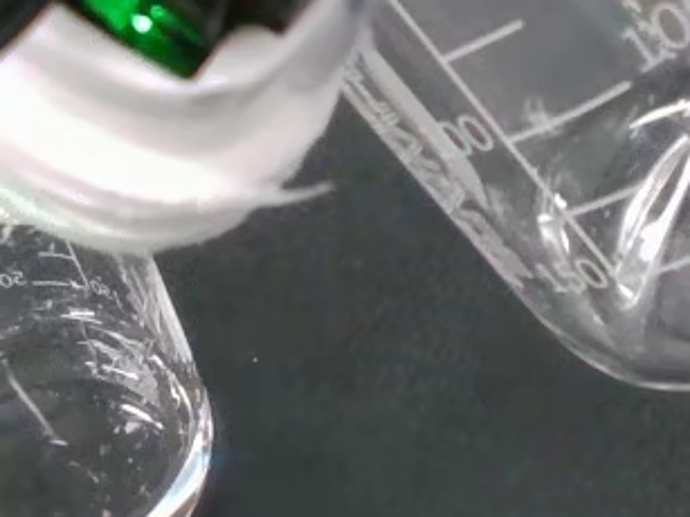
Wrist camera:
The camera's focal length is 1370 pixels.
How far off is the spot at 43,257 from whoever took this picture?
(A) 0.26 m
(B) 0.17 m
A
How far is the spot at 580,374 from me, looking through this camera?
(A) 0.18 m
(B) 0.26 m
B
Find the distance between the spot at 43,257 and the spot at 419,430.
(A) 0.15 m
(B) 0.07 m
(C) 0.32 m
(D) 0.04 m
B
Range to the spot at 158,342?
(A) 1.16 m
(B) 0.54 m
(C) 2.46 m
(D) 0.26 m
D
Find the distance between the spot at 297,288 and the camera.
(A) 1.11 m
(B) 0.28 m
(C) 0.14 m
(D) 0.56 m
B
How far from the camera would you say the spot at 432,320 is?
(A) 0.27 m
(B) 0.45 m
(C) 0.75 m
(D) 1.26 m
A
